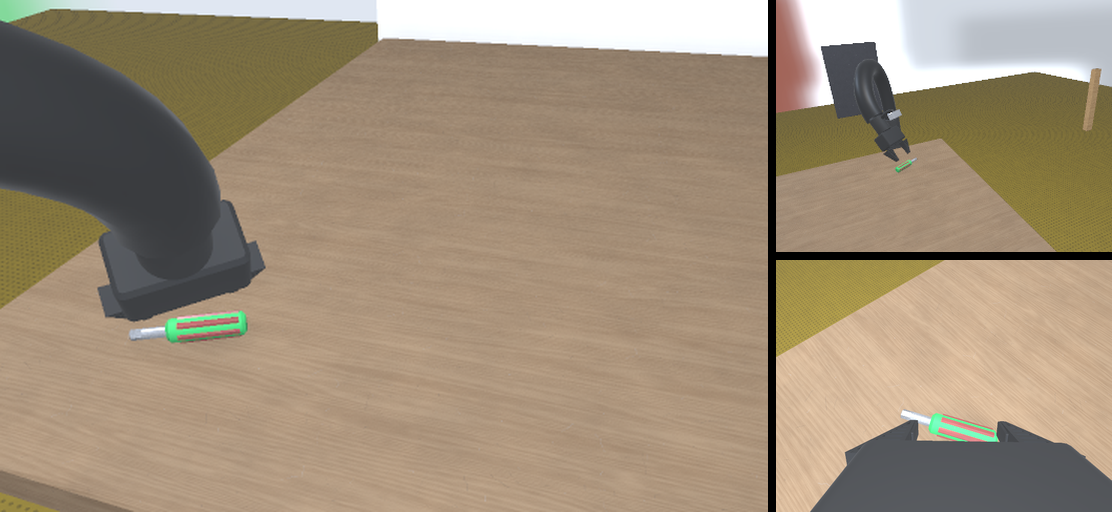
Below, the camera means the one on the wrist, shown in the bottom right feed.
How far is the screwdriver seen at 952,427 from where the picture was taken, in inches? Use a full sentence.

The screwdriver seen at 952,427 is at a depth of 6.4 in.

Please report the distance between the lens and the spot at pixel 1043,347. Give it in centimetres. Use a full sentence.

From the viewpoint of this photo, the spot at pixel 1043,347 is 23.6 cm away.

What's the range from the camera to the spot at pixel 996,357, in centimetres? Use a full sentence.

The spot at pixel 996,357 lies at roughly 22.4 cm from the camera.

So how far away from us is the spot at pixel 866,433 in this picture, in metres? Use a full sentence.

From where the picture was taken, the spot at pixel 866,433 is about 0.176 m away.

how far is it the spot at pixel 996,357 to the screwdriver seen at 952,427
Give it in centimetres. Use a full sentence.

The vector from the spot at pixel 996,357 to the screwdriver seen at 952,427 has a length of 11.7 cm.

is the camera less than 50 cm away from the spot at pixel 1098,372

yes

